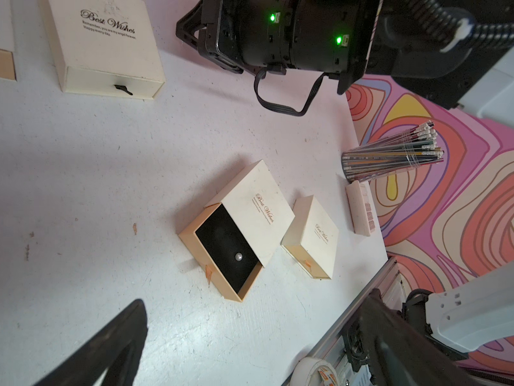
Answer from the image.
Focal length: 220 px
Along the gripper's own axes, the box at (x=101, y=34) is offset from the fingertips by 123 millimetres to the left, 115 millimetres up and 149 millimetres forward.
